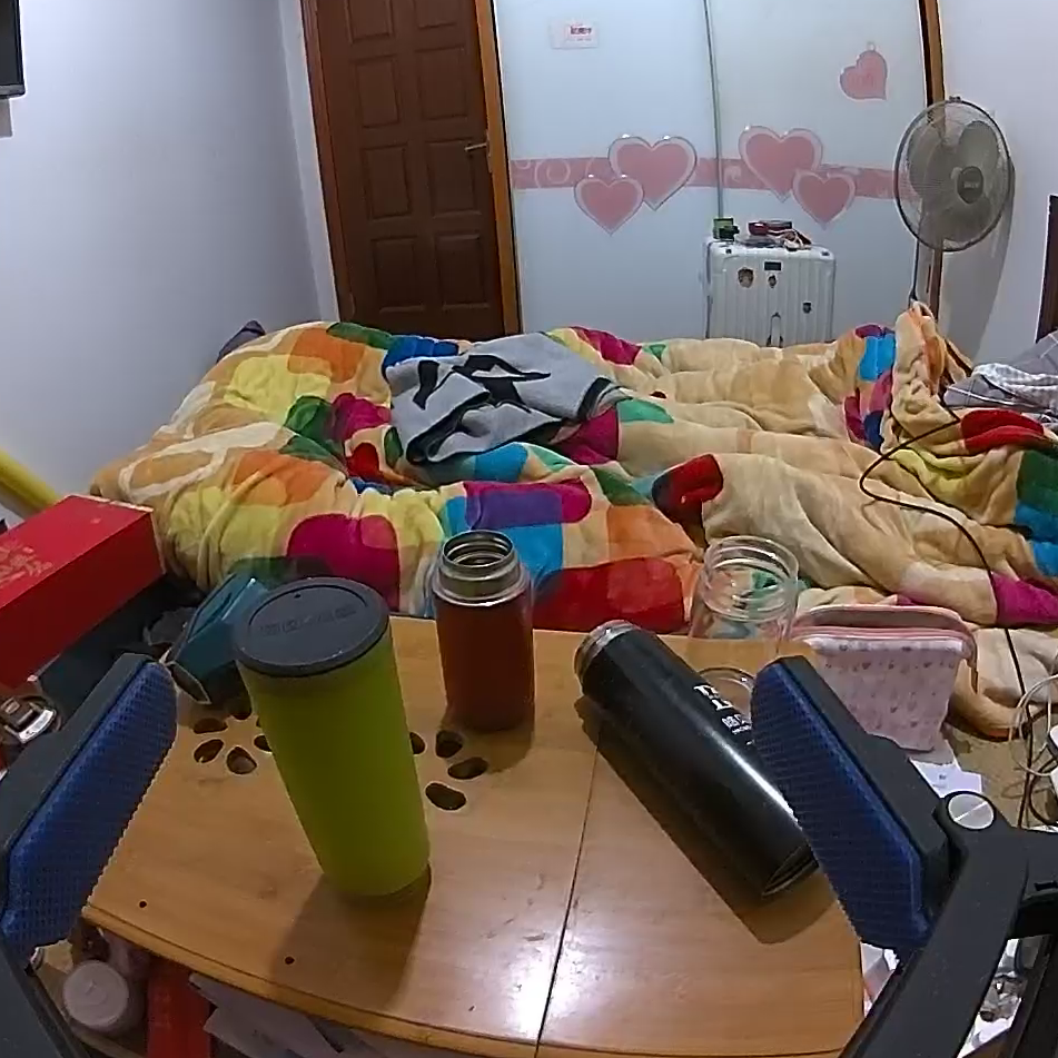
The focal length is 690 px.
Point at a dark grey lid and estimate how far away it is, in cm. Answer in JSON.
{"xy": [316, 629], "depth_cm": 26.2}
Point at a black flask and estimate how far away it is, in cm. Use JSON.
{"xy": [695, 757], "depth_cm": 33.7}
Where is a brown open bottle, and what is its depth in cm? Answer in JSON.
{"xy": [482, 630], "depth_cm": 40.1}
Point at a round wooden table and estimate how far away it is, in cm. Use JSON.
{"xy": [584, 958], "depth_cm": 27.8}
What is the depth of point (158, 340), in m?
2.012
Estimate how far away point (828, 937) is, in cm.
25.9
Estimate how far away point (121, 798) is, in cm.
9.4
